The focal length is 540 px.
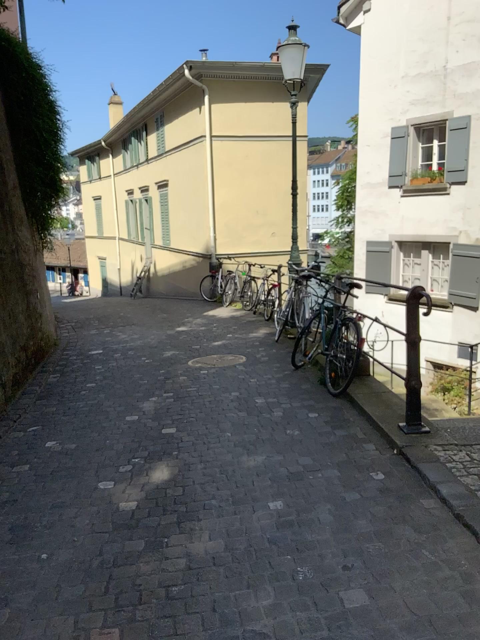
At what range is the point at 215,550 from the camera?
2432 mm

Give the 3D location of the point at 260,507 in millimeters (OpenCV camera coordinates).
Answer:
(98, 979, 2785)

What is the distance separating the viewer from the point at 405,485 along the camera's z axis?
2.89 metres

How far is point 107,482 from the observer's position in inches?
126

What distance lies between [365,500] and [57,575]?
1.51 meters

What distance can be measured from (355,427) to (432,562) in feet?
5.38

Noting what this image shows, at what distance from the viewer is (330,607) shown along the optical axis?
78.8 inches

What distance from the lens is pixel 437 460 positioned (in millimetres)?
3117

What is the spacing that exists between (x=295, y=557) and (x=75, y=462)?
1.79m

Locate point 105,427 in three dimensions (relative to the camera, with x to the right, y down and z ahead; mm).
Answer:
(-1060, 853, 4199)

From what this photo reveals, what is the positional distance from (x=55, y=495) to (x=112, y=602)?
3.70ft

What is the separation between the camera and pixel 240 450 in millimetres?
3564

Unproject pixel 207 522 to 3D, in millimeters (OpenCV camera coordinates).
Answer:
(-166, 1015, 2676)

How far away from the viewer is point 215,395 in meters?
4.94

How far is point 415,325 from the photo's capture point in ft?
11.2

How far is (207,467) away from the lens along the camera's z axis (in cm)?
332
